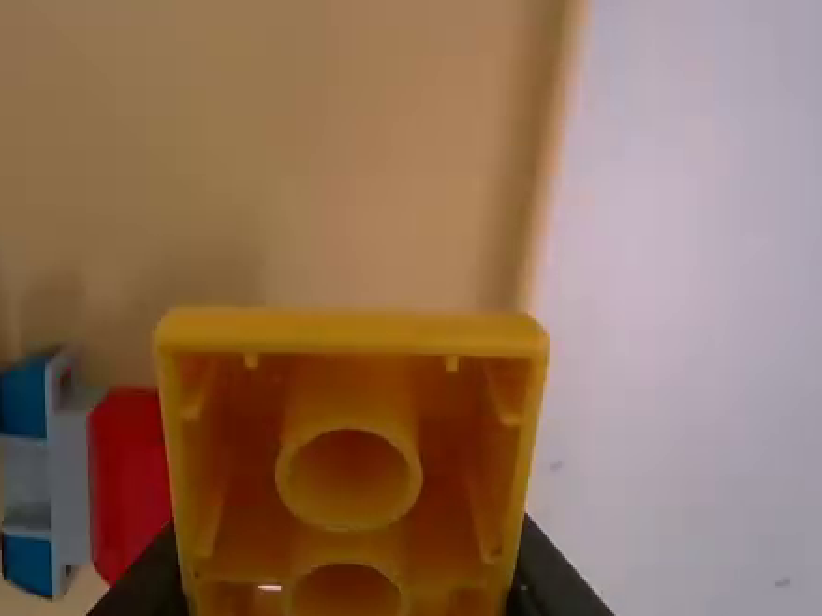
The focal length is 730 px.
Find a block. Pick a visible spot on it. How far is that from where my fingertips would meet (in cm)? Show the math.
Where the fingertips would meet: at (345, 538), depth ≈ 9.5 cm
Block: at (349, 448), depth ≈ 7.8 cm
Ahead = object depth - fingertip depth = 7.8 - 9.5 = -1.7 cm
Right of the fingertips ≈ 0.0 cm
Down from the fingertips ≈ -1.6 cm
Straight-line distance = √(ahead² + right² + down²) = √((-1.7)² + 0.0² + (-1.6)²) = 2.3 cm
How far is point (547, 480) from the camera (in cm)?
16.8
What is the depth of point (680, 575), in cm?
17.3
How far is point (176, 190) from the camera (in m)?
0.152
